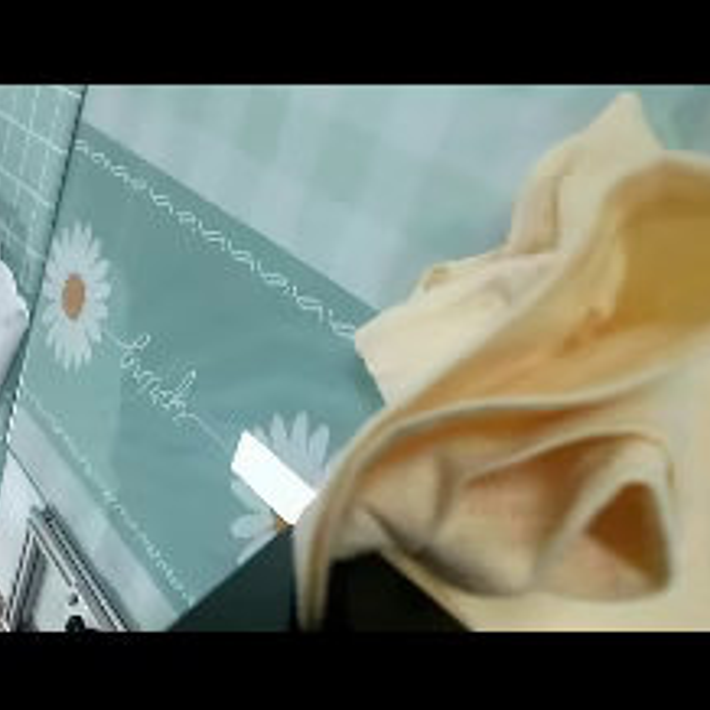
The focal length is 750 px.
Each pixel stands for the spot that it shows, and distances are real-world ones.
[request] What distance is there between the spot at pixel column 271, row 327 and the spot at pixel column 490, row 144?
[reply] 17.9 cm
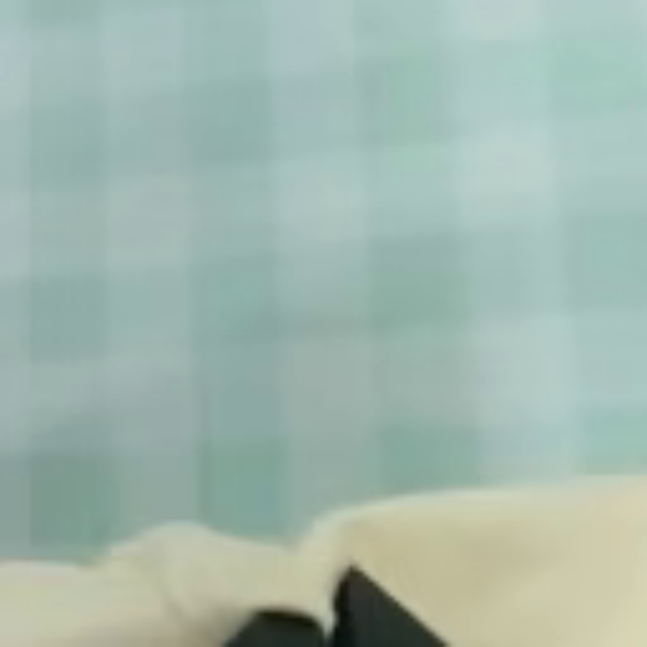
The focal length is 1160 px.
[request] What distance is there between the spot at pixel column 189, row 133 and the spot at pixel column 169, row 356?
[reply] 10.6 cm
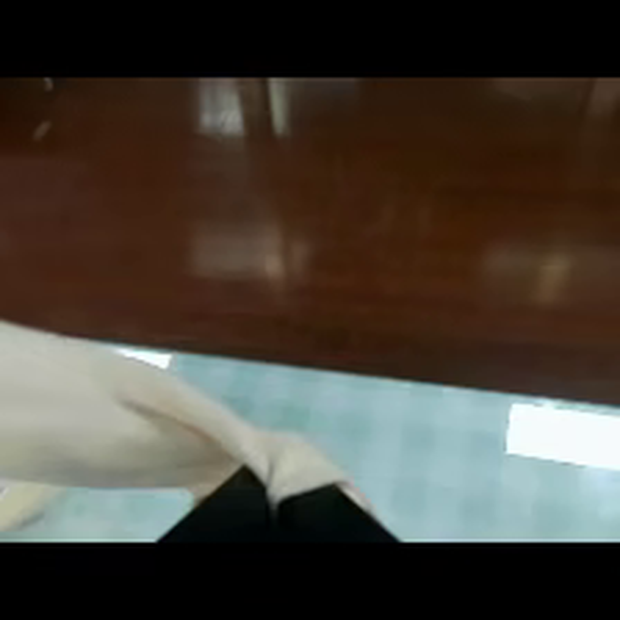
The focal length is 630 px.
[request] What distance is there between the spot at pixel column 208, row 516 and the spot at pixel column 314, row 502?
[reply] 2.6 cm
